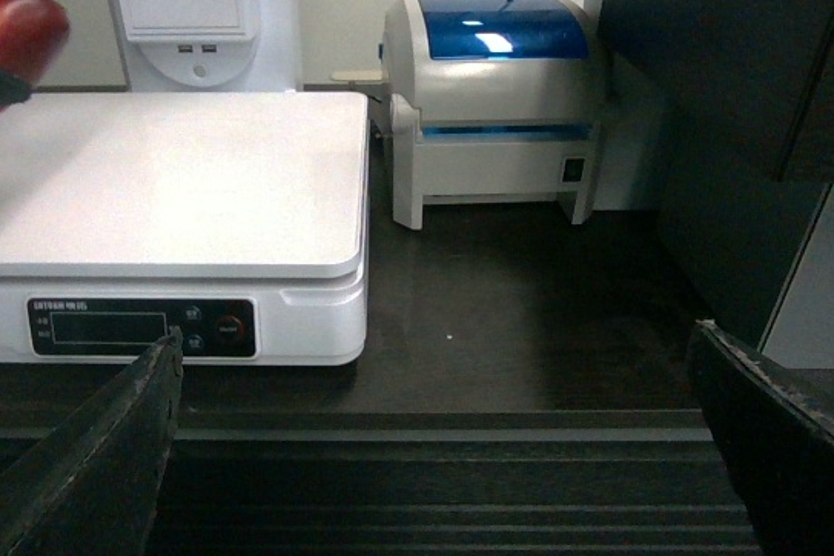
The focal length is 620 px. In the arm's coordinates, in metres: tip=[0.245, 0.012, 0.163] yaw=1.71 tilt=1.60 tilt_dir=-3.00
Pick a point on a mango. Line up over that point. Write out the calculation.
Mango: pixel (5, 31)
Spot straight below the gripper: below the picture
Offset right in the picture ≈ -0.212 m
Offset up in the picture ≈ 0.260 m
Picture right, in the arm's axes = (cos(yaw), sin(yaw)) = (cos(1.71), sin(1.71)) = (-0.139, 0.990)
Picture up, in the arm's axes = (-sin(yaw), cos(yaw)) = (-0.990, -0.139)
Move = offset right × picture right + offset up × picture up = -0.212 × (-0.139, 0.990) + 0.260 × (-0.990, -0.139) = (-0.228, -0.246) m
Target = tip + move = (0.245, 0.012) + (-0.228, -0.246) = (0.017, -0.234) m
Length of the move = √((-0.228)² + (-0.246)²) = 0.335 m
Lined up already (within 0.02 m)? 0.335 ≥ 0.02, so no
